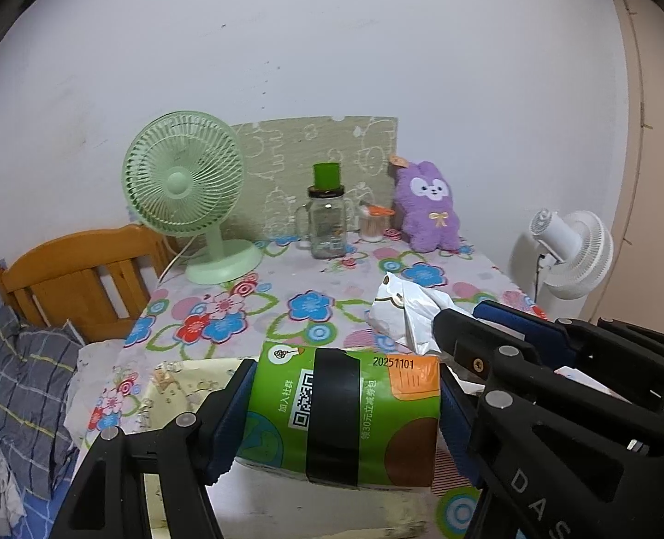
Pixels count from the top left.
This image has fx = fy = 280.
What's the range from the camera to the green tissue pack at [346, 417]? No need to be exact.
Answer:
about 9 cm
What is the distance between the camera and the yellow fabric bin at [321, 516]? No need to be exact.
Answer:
about 17 cm
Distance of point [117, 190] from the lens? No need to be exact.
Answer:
about 55 cm
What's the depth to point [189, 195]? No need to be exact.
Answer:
about 39 cm
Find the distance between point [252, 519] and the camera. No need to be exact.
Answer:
about 16 cm
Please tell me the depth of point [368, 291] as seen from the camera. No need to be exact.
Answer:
about 47 cm
